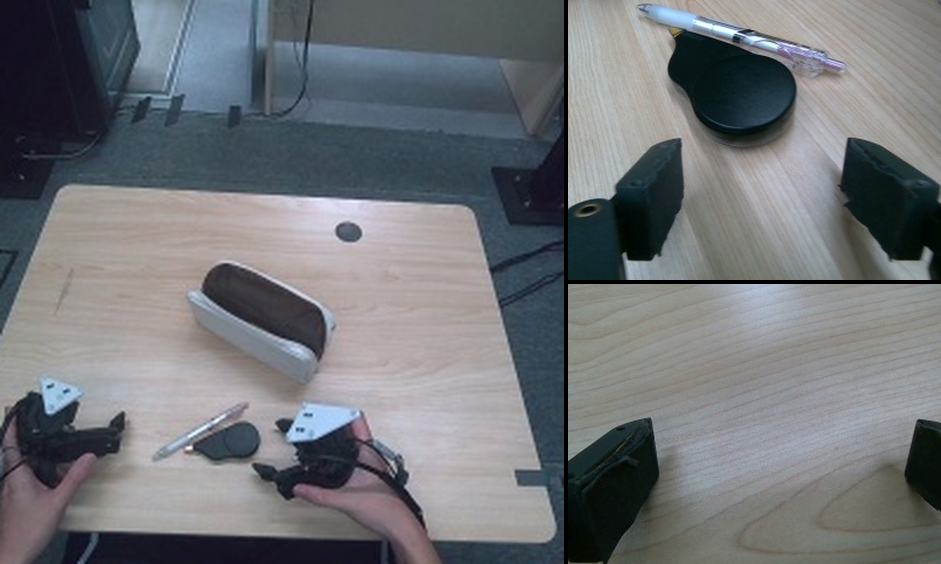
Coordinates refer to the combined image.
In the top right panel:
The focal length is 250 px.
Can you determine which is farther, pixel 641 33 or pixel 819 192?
pixel 641 33

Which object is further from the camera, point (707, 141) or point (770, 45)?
point (770, 45)

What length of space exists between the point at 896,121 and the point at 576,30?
0.216 meters

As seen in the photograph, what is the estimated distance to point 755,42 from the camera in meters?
0.150

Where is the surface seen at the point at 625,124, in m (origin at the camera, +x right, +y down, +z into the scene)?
(-0.068, -0.008, 0.130)

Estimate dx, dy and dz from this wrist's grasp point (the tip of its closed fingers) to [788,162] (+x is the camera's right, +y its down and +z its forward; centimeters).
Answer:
(1.2, 0.4, 0.2)

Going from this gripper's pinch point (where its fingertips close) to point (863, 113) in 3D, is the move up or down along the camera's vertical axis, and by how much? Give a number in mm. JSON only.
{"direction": "up", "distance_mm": 19}

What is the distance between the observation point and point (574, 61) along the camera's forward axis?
0.160 metres

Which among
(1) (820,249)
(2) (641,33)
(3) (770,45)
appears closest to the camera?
(1) (820,249)

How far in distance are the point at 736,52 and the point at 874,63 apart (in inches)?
3.02

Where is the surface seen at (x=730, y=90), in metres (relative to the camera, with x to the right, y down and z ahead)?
(-0.011, -0.023, 0.116)

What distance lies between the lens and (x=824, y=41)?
0.155 m

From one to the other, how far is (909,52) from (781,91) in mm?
86

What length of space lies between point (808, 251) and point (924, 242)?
0.137 ft

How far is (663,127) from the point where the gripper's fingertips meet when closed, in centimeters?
5.4

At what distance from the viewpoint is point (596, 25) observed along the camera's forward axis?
18.0cm

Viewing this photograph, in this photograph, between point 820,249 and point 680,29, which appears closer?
point 820,249

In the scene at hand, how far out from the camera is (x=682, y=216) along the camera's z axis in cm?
10.4

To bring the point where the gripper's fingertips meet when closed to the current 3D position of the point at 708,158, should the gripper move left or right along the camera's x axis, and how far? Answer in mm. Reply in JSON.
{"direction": "left", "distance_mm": 25}

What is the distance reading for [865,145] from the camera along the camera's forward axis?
0.267 ft

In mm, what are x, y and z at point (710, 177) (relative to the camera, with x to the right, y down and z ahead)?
(-20, 16, 113)

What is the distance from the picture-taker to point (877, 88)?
0.134 meters

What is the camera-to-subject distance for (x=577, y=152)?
123 mm

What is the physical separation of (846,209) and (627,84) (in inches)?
5.27

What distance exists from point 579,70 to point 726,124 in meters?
0.117

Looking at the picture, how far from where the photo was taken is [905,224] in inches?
2.47

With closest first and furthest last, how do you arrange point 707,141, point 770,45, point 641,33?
1. point 707,141
2. point 770,45
3. point 641,33
